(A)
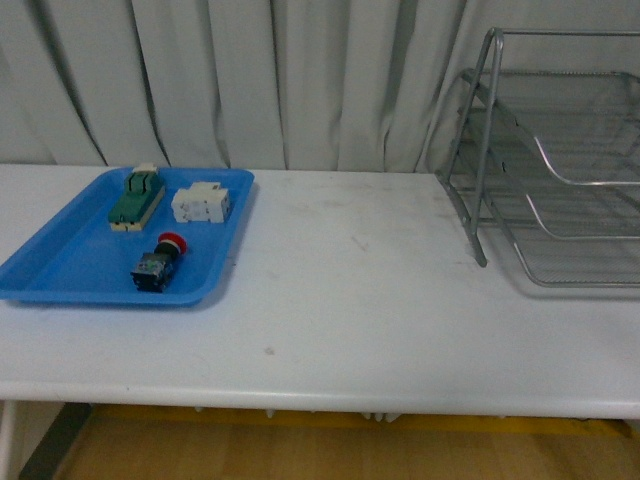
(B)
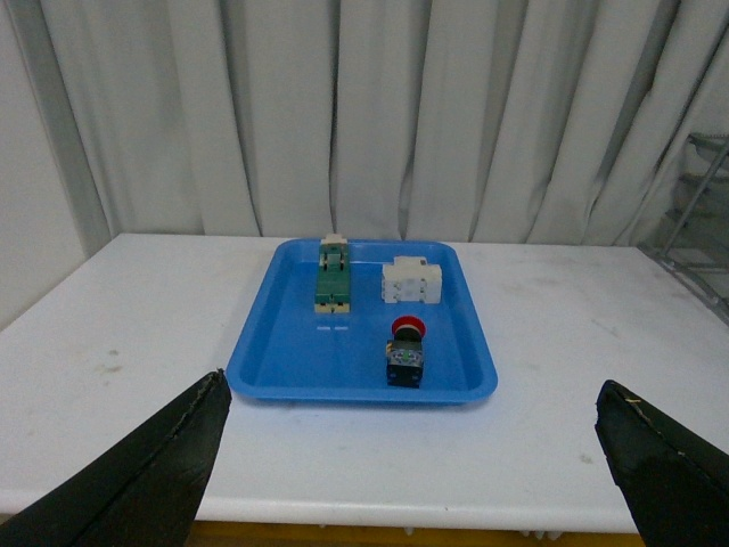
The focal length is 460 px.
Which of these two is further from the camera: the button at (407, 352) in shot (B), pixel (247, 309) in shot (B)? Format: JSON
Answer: {"value": "pixel (247, 309) in shot (B)"}
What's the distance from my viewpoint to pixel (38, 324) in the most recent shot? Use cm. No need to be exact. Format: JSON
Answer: {"value_cm": 55}
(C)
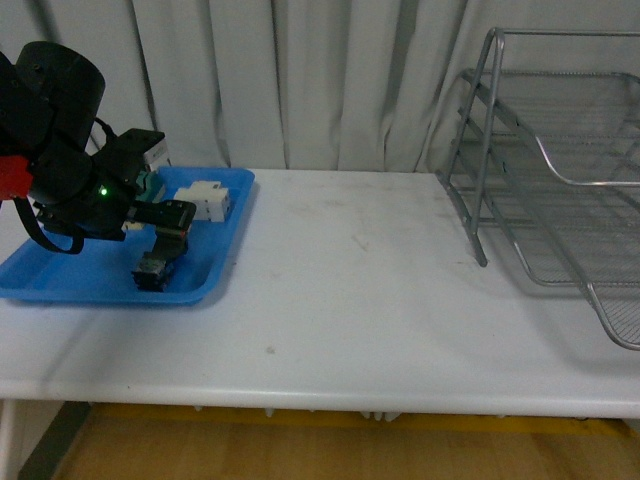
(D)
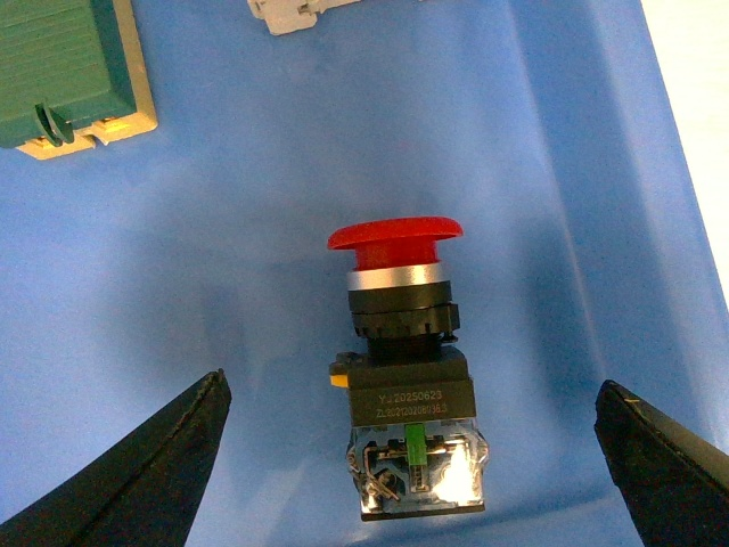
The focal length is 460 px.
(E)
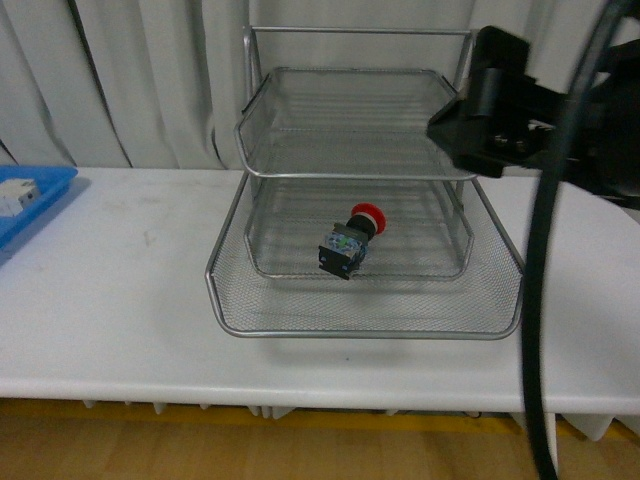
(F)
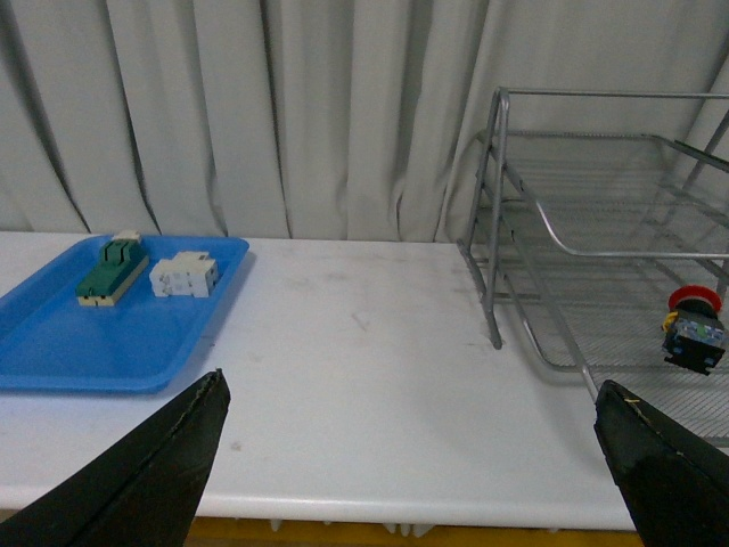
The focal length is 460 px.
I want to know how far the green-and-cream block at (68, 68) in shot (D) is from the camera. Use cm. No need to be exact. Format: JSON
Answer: {"value_cm": 12}
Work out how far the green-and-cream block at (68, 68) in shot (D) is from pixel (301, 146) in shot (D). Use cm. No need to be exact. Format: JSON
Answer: {"value_cm": 7}
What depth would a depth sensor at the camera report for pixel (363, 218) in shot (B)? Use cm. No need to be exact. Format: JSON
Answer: {"value_cm": 73}
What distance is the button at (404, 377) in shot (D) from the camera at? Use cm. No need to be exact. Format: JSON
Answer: {"value_cm": 11}
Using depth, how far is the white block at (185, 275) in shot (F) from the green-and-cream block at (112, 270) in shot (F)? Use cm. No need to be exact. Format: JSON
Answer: {"value_cm": 10}
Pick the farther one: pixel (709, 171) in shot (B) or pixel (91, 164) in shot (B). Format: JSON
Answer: {"value": "pixel (91, 164) in shot (B)"}
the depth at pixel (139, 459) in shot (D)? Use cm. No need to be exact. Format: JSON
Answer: {"value_cm": 7}
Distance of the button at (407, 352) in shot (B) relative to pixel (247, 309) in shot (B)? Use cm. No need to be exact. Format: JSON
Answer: {"value_cm": 23}
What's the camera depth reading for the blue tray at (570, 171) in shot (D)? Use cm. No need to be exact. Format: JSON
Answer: {"value_cm": 14}
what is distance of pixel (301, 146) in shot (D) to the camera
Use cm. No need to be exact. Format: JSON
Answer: {"value_cm": 15}
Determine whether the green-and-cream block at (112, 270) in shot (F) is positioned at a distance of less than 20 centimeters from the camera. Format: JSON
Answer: {"value": false}
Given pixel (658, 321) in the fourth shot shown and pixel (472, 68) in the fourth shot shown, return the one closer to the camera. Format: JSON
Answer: {"value": "pixel (658, 321) in the fourth shot shown"}
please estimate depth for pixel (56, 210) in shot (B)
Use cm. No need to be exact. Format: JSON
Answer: {"value_cm": 63}
